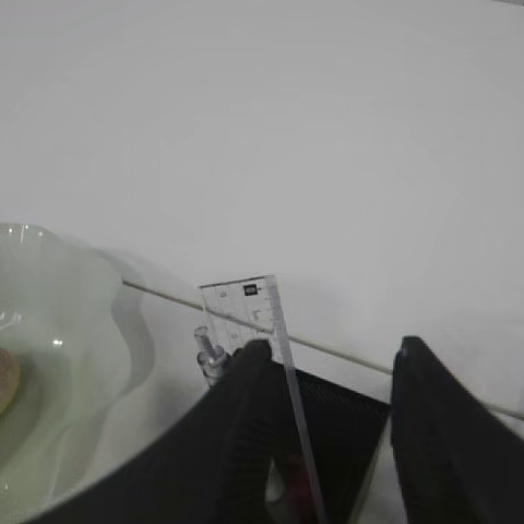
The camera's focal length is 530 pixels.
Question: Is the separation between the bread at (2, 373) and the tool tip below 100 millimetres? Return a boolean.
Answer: false

